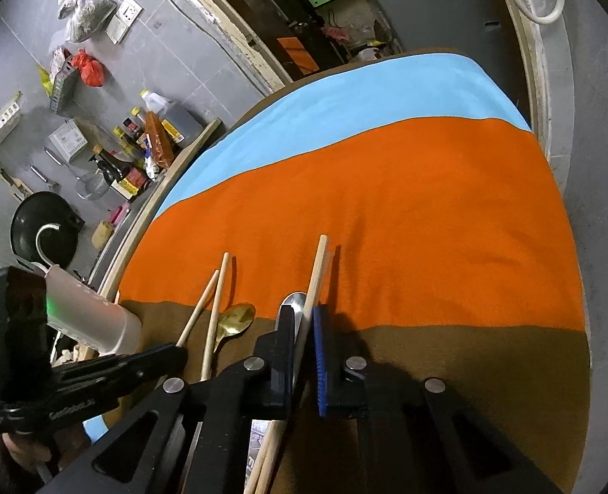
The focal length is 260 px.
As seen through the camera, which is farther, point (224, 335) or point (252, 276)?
point (252, 276)

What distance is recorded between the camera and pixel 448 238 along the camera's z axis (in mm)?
111

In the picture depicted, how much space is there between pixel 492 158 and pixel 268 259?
0.16 meters

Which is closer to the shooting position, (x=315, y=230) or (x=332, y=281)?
(x=332, y=281)

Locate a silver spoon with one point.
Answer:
(295, 302)

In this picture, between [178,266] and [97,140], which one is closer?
[178,266]

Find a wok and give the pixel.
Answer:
(41,233)

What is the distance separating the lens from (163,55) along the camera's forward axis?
20.84 inches

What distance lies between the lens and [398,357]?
0.09 meters

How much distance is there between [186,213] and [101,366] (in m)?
0.22

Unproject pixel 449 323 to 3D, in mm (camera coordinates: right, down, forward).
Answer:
(59, 31, 89)

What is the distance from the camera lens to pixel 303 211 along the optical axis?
0.18m

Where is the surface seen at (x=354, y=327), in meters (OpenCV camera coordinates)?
(0.023, 0.037, 0.114)

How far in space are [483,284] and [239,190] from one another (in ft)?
0.74

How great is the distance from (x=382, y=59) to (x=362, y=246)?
0.28m

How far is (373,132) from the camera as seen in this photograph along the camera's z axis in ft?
0.61

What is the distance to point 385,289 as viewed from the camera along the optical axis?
11.6cm

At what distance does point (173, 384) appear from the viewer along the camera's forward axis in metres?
0.07

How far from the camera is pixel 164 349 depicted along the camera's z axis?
0.15 meters
